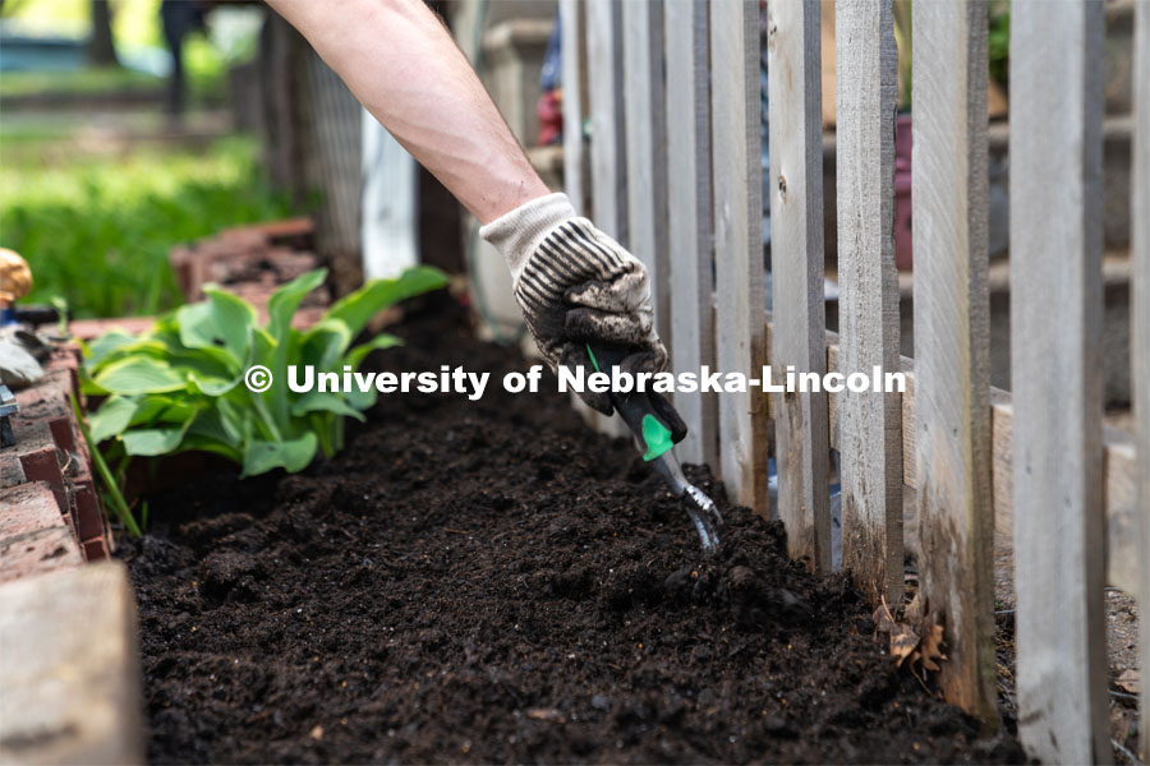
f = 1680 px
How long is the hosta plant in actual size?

0.37 m

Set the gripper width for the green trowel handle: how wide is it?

0.04 m

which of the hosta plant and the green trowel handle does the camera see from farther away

The hosta plant

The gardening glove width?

0.09 m

